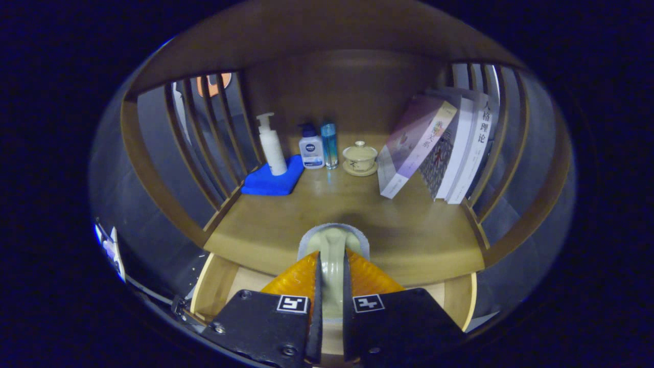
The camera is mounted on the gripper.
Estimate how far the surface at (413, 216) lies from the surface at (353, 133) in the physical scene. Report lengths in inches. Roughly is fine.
11 in.
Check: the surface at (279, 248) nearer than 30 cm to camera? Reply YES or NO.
YES.
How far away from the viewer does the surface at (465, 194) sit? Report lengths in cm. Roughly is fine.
26 cm.
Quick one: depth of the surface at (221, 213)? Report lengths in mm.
302 mm.
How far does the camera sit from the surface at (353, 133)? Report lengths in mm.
398 mm.
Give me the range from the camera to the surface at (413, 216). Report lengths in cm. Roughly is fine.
27 cm.
